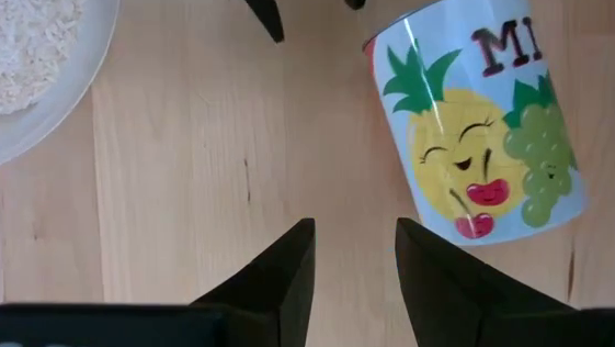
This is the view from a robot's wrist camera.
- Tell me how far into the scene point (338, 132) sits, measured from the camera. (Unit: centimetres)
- 17.7 cm
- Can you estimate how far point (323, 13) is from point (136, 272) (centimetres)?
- 15.9 cm
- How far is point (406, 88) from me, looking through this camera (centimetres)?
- 13.4 cm
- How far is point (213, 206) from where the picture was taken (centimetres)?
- 17.9 cm
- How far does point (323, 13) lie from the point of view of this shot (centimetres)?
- 17.4 cm
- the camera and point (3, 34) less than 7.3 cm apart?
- Nope
